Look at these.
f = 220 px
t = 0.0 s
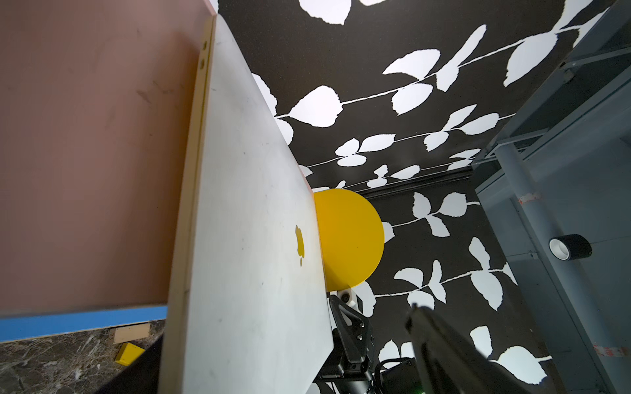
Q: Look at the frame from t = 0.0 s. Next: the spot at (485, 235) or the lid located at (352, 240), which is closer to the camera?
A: The lid located at (352, 240)
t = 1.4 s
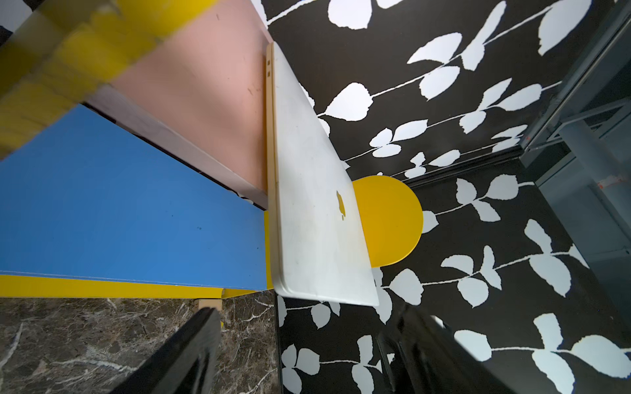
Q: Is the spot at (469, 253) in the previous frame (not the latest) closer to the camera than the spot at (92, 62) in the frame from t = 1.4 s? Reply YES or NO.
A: NO
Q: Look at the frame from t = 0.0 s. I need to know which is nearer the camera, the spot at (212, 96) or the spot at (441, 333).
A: The spot at (441, 333)
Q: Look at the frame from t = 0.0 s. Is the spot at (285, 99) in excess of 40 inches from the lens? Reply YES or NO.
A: NO
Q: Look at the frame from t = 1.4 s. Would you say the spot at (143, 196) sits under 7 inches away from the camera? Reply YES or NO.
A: NO
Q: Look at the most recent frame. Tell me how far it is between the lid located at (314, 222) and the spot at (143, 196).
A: 12.0 inches
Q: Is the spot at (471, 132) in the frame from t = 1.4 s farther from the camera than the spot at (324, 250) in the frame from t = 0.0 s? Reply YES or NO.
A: YES
